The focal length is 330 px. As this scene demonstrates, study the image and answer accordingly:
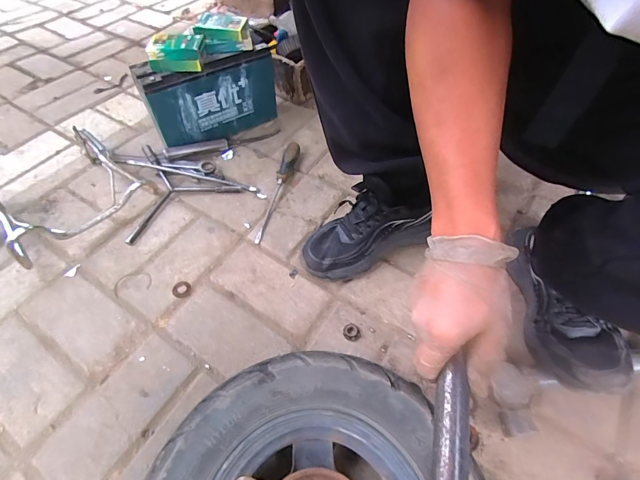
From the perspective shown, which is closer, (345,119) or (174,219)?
(345,119)

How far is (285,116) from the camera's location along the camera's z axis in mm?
803

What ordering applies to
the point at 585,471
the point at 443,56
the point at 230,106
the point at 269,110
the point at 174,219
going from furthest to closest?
the point at 269,110, the point at 230,106, the point at 174,219, the point at 585,471, the point at 443,56

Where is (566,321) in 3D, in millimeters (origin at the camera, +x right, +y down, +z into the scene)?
(312, 103, 423)

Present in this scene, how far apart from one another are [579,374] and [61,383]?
2.125ft

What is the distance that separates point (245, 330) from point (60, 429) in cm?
25.0

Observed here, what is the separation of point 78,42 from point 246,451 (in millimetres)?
1264

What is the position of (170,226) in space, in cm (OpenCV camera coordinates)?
(-27.1, -2.4, 60.8)

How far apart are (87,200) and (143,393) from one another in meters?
0.413

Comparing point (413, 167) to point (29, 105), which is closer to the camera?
point (413, 167)

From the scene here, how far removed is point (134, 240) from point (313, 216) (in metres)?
0.319

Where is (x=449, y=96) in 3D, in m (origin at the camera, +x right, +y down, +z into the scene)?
(0.105, -0.117, 0.272)

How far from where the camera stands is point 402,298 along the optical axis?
0.525 metres

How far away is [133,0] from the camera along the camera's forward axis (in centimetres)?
119.2

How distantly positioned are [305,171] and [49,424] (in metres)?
0.562

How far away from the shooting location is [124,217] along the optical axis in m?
0.626

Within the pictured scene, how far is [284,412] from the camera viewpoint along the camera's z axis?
0.359 meters

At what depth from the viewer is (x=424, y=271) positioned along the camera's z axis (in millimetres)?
300

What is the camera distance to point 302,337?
1.620 feet

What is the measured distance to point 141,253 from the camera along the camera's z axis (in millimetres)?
575

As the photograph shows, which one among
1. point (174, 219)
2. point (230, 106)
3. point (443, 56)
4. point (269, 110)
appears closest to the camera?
point (443, 56)

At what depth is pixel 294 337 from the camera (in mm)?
492

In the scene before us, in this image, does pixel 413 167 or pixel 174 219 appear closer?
pixel 413 167
